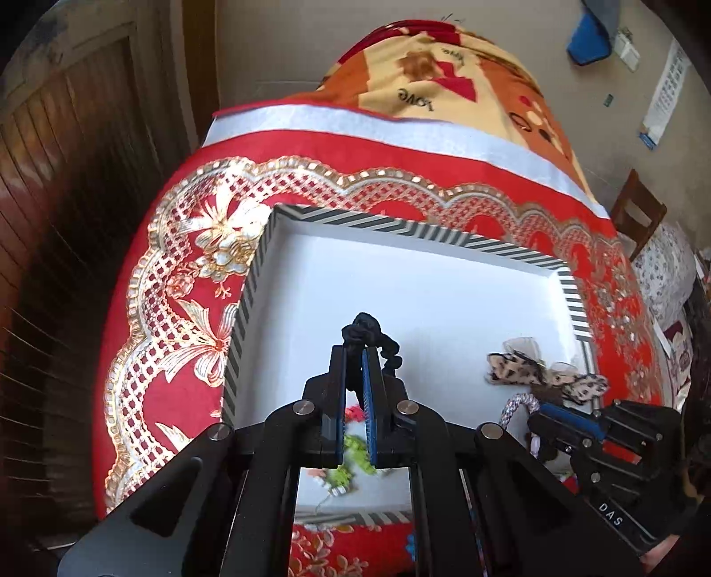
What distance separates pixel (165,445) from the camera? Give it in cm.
13.9 centimetres

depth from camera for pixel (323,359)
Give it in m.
0.192 metres

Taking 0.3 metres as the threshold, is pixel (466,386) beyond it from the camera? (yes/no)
no

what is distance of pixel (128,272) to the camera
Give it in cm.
19.4 centimetres

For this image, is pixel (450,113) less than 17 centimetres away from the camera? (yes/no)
no

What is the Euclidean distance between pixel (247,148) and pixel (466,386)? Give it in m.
0.310 metres

